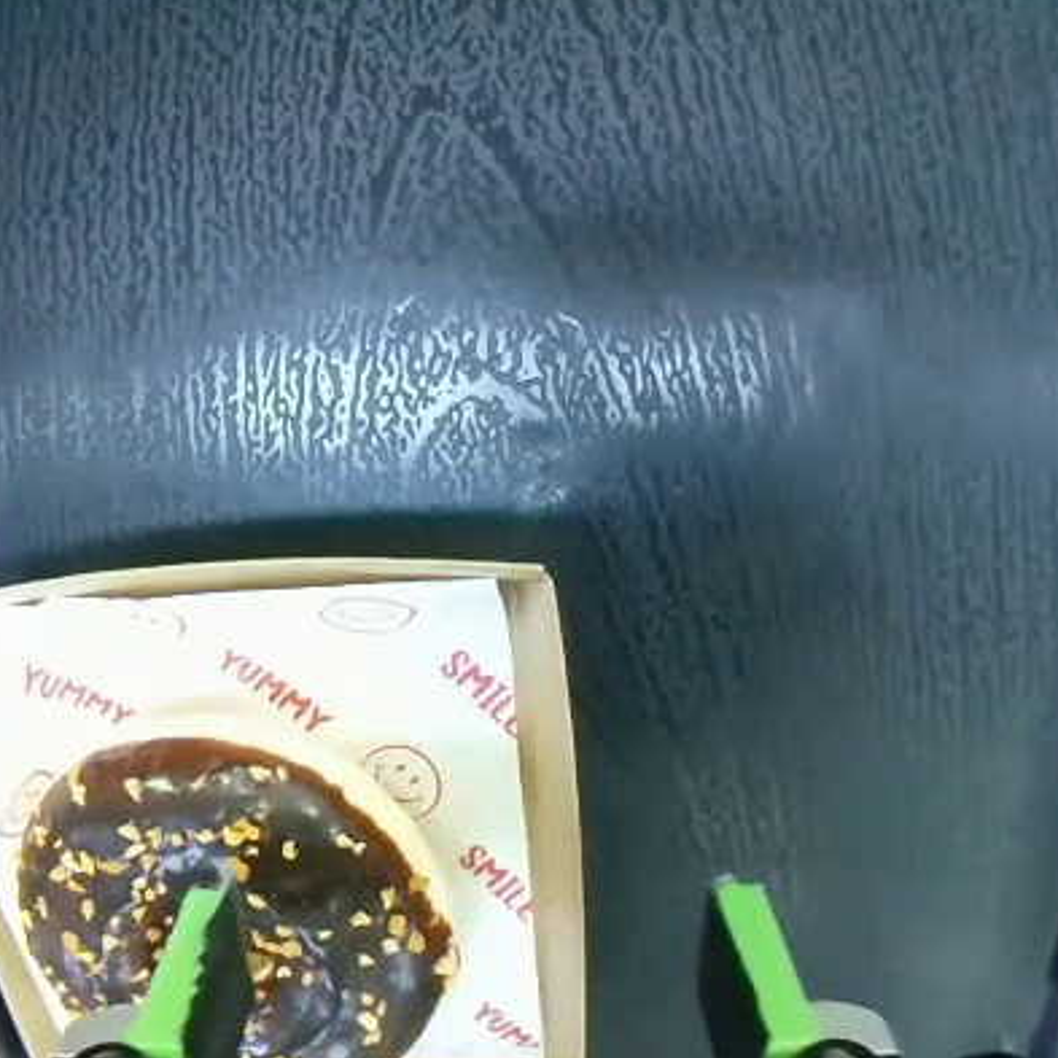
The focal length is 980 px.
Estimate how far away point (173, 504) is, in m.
0.192
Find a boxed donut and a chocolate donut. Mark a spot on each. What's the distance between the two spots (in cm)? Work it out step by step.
Boxed donut: pixel (329, 738), depth ≈ 17.6 cm
Chocolate donut: pixel (157, 819), depth ≈ 18.0 cm
Offset in the image plane ≈ 3.8 cm
Depth offset = 18.0 - 17.6 = 0.4 cm
Total distance = sqrt(offset in the image plane^2 + depth offset^2) = sqrt(3.8^2 + 0.4^2) = 3.8 cm
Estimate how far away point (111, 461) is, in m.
0.191
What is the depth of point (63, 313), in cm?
18.2
